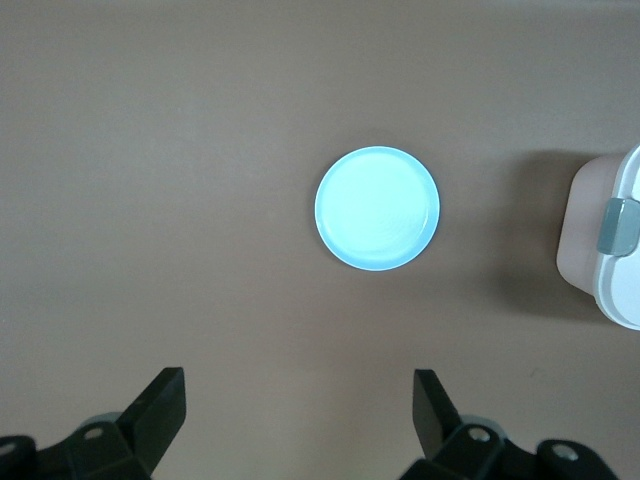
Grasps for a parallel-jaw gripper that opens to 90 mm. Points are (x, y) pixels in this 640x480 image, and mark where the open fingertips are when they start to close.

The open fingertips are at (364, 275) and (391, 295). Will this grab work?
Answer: No

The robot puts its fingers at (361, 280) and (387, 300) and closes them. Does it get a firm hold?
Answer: No

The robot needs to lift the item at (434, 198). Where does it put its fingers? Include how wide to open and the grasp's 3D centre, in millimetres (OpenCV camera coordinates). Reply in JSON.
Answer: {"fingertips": [[396, 175], [411, 149]], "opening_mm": 43, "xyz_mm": [121, -123, 581]}

